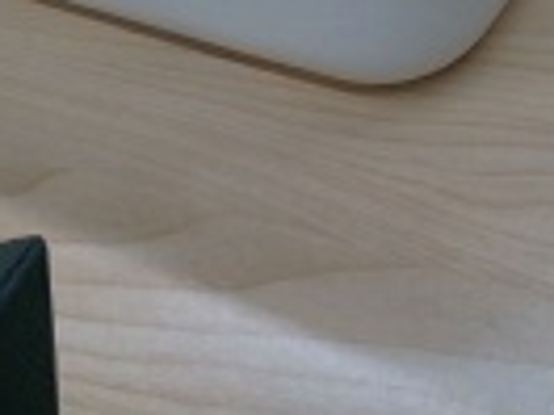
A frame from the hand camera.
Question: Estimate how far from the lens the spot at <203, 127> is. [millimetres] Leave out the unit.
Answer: 264

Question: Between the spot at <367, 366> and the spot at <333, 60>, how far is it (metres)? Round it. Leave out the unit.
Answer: 0.08

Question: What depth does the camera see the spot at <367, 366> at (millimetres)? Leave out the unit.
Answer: 208

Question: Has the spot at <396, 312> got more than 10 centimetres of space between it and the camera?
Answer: yes

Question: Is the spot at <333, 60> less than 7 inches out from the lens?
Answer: no

